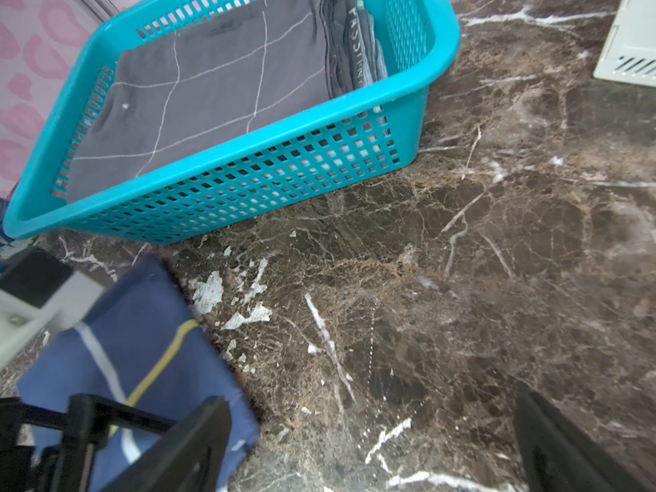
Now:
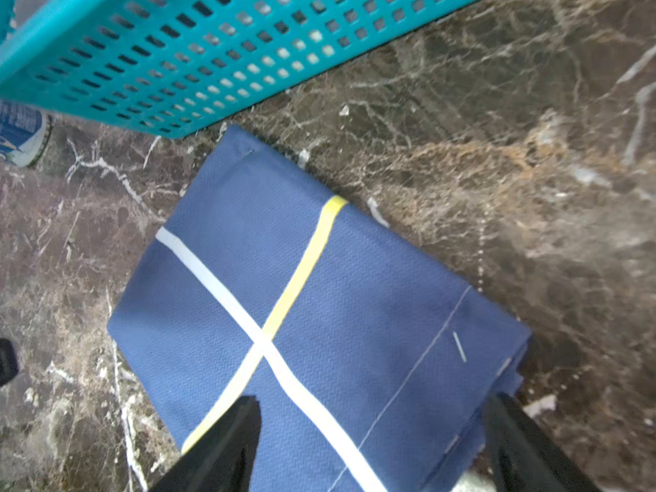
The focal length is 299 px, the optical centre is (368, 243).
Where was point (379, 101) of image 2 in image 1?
[315, 229]
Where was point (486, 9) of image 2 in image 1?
[378, 182]
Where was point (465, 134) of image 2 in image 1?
[365, 254]
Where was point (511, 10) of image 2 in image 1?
[391, 184]
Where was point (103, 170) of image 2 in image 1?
[92, 265]
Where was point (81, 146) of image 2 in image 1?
[72, 244]
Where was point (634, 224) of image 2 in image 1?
[449, 310]
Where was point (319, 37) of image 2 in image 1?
[277, 193]
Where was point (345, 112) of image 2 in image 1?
[293, 234]
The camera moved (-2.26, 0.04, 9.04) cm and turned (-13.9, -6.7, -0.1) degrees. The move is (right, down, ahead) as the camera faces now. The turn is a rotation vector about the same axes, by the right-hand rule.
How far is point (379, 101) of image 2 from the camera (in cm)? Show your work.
Same point in image 1: (315, 229)
Lens distortion: small, but non-square pixels can throw off triangulation
Estimated depth ≈ 17.5 cm
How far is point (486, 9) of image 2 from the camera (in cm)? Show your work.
Same point in image 1: (378, 182)
Lens distortion: small, but non-square pixels can throw off triangulation
Estimated depth ≈ 15.9 cm
